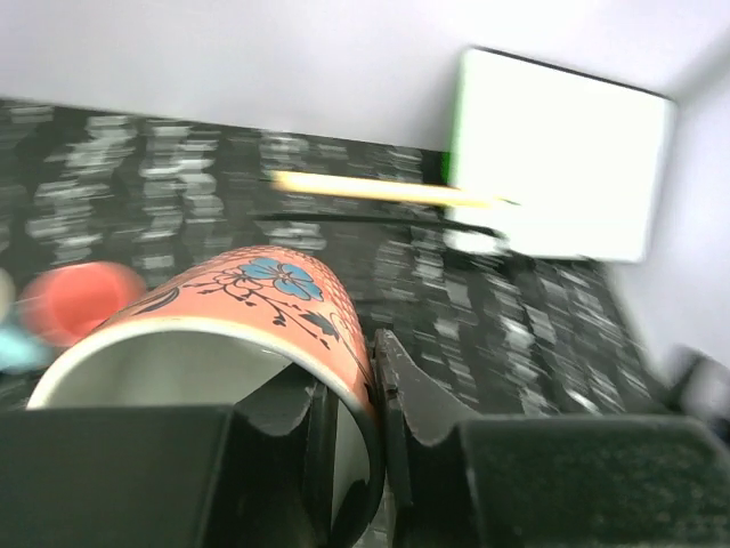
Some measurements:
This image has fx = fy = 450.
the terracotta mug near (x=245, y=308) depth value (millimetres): 99
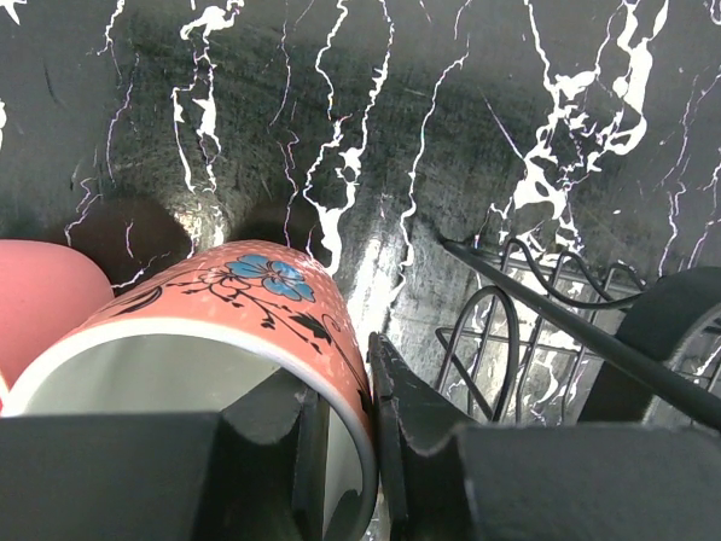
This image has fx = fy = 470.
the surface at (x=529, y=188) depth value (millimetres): 228
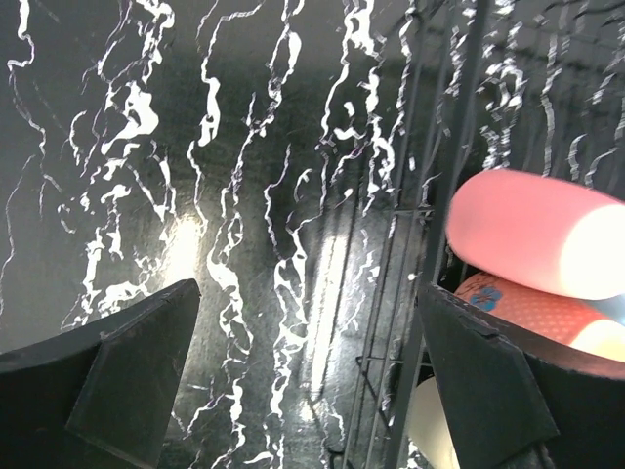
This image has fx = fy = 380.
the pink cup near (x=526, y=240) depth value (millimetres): 216
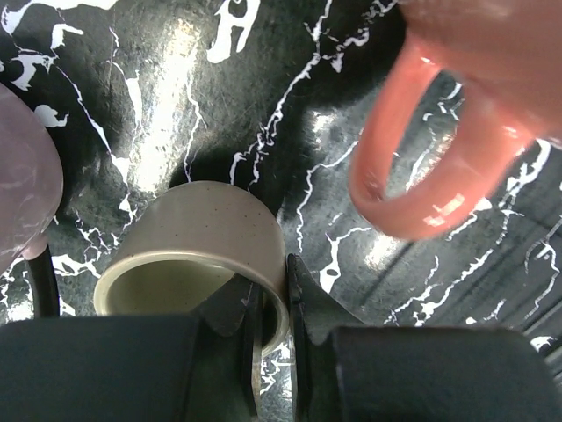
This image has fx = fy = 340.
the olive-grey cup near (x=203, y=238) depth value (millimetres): 102
